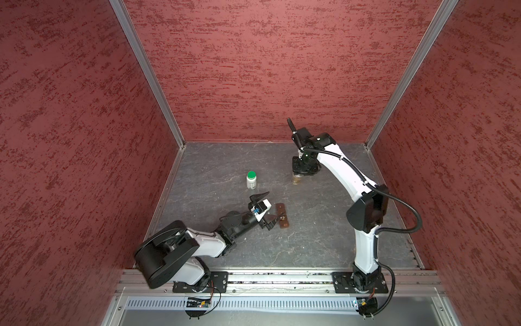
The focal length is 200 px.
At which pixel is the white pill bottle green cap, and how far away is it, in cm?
(251, 177), 95.7 cm
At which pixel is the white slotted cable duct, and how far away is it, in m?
(160, 303), 0.723 m
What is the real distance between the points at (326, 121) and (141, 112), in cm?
94.6
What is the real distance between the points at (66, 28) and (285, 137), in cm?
99.4
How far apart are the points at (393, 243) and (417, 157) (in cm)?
39.7
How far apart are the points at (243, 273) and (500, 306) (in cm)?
80.2
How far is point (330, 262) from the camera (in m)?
0.81
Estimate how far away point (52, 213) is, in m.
0.52
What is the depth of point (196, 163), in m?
1.14
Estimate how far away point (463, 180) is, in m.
0.68
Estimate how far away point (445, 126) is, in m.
0.74
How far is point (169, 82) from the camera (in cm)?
96.7
